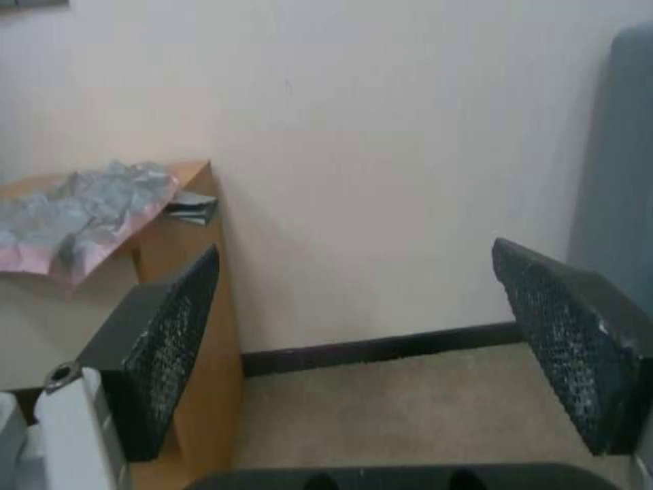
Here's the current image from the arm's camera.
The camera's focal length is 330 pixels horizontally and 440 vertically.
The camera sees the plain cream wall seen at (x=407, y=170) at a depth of 0.74 m.
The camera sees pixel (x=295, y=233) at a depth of 0.77 m.
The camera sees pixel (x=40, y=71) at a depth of 0.64 m.
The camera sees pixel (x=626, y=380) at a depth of 0.07 m.
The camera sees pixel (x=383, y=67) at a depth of 0.67 m.
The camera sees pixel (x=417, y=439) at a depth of 0.70 m.
